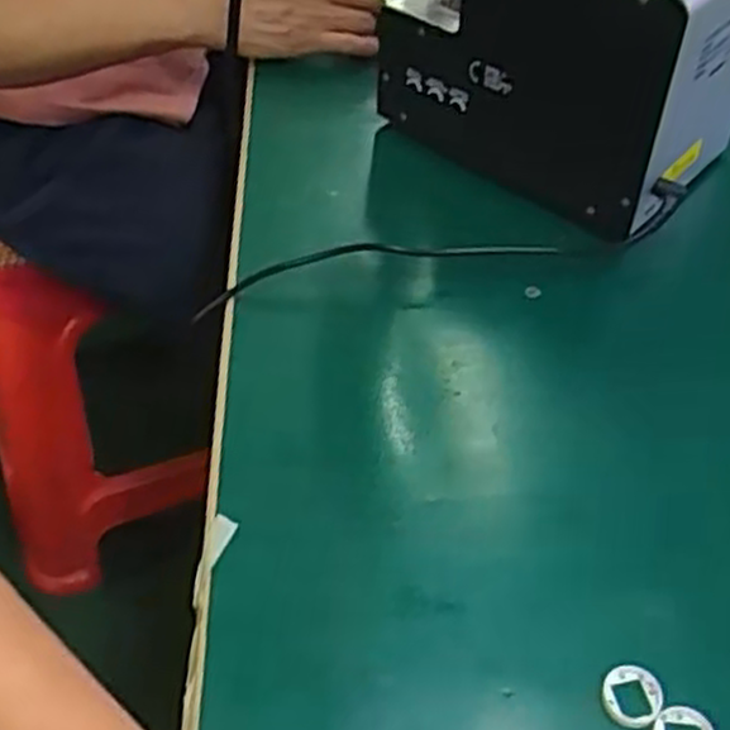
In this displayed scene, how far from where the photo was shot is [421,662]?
38.7 cm

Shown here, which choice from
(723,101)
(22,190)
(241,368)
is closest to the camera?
(241,368)

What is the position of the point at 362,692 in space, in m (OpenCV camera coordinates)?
(-0.001, 0.124, 0.381)

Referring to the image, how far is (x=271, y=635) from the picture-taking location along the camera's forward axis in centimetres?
39.7

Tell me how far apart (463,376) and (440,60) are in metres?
0.200

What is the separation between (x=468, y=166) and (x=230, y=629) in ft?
1.033

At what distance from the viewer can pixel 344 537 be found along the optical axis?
0.422 meters

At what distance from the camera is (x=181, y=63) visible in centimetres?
80.7

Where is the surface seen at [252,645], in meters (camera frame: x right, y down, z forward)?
(-0.044, 0.110, 0.394)

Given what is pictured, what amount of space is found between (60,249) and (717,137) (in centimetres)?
52.9

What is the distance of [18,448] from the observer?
1.035 m

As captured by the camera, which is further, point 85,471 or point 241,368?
point 85,471

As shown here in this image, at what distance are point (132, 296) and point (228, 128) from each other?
189mm

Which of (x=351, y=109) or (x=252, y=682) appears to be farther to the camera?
(x=351, y=109)

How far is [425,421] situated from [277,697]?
0.143m

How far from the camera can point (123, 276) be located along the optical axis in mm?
830

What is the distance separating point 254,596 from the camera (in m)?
0.406

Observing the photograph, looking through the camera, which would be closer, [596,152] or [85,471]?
[596,152]

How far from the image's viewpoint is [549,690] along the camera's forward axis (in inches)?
14.86

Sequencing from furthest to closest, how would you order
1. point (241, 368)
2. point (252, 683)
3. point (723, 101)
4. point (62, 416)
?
point (62, 416) > point (723, 101) > point (241, 368) > point (252, 683)

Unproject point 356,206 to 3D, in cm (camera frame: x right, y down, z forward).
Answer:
(-0.5, -9.5, 58.7)

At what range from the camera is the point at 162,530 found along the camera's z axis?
4.109ft

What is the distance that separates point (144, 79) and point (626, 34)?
0.456 meters
